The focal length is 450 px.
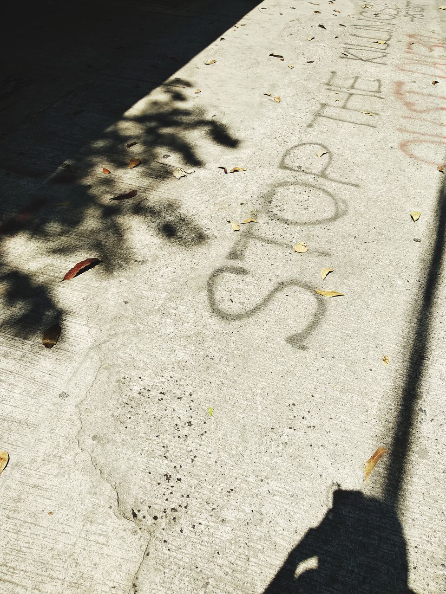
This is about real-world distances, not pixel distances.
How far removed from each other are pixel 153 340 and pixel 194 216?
1035mm

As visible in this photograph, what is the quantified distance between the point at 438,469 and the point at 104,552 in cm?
125

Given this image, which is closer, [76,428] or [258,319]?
[76,428]

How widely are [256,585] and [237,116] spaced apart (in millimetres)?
3520

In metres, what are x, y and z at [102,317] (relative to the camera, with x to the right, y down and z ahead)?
(-0.59, 0.10, 2.22)

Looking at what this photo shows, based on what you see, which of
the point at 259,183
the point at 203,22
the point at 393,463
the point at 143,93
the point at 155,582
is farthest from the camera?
the point at 203,22

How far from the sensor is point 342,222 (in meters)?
2.86

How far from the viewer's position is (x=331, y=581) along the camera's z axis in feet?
4.75

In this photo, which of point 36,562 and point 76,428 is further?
point 76,428

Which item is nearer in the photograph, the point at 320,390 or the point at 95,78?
the point at 320,390

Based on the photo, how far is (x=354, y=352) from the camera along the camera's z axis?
6.97ft

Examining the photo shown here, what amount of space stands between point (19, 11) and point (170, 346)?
19.1ft

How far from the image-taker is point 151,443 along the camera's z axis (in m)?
1.76

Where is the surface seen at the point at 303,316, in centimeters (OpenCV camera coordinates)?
(40, 10, 228)

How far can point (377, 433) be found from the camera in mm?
1829

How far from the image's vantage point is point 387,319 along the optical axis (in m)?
2.28

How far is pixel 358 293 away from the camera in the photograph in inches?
95.0

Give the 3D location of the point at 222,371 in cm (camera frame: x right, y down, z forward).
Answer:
(0, 34, 202)

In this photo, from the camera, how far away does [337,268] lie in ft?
8.33

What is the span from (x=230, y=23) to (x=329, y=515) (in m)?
6.14

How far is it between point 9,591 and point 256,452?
92 centimetres

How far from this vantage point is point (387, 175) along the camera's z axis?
3.30m

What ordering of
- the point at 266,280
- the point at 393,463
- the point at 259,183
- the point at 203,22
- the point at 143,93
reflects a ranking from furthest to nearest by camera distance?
1. the point at 203,22
2. the point at 143,93
3. the point at 259,183
4. the point at 266,280
5. the point at 393,463
